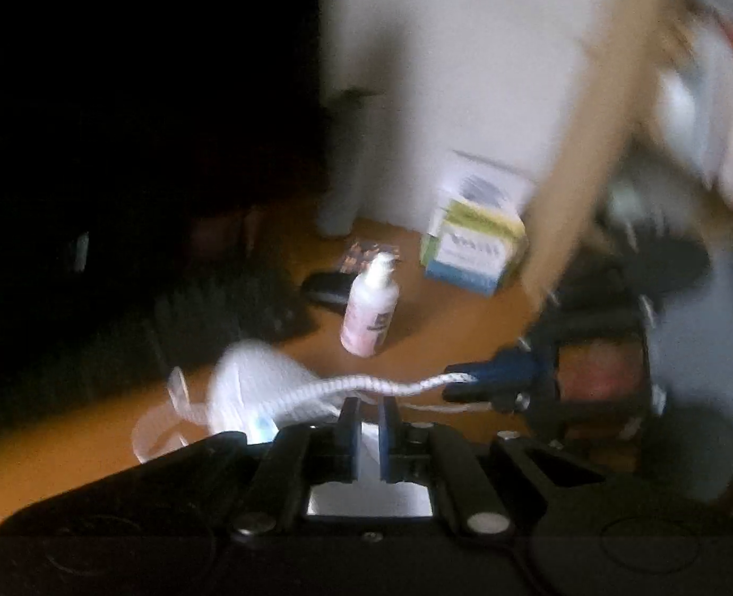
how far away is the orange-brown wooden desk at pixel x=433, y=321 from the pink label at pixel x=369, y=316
12.8 cm

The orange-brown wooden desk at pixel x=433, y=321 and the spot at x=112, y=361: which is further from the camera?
the orange-brown wooden desk at pixel x=433, y=321

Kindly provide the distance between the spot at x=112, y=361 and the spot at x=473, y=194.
50.9 cm

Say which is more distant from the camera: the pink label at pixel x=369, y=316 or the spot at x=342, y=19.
the spot at x=342, y=19

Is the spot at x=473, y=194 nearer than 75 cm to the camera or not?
yes

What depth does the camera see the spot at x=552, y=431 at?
13.9 cm

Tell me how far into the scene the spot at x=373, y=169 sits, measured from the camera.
60.2 cm

